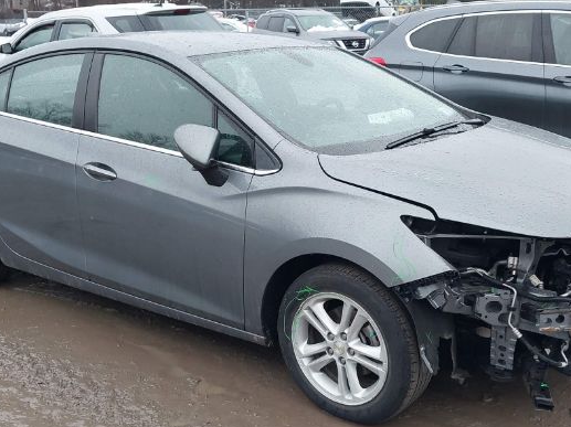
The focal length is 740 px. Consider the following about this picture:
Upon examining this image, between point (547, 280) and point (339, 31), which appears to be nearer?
point (547, 280)

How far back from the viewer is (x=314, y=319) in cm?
331

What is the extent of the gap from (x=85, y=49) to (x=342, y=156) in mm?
1839

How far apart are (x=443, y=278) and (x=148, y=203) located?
5.25 ft

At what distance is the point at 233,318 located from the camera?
361 centimetres

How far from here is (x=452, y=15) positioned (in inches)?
293

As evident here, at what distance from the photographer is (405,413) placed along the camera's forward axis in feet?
11.1

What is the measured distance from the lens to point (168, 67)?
3900mm

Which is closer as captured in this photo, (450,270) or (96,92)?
(450,270)

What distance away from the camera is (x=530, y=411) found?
3.37 m

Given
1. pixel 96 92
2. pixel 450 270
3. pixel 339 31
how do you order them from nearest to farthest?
pixel 450 270
pixel 96 92
pixel 339 31

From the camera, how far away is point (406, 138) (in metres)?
3.70

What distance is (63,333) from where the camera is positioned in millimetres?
4413

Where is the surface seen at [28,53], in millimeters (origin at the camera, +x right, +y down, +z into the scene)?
(-1622, -1008, 4748)

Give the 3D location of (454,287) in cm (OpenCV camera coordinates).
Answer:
(67, 29, 293)

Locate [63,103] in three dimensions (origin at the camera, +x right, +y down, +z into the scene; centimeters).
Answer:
(-128, -64, 434)

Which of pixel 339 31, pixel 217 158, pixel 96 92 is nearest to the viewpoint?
pixel 217 158

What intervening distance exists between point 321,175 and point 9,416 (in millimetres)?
1862

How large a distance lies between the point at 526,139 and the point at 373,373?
154 cm

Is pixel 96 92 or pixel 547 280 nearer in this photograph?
pixel 547 280

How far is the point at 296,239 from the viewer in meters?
3.23

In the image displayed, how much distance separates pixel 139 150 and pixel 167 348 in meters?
1.12

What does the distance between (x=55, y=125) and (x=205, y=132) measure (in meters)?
1.31
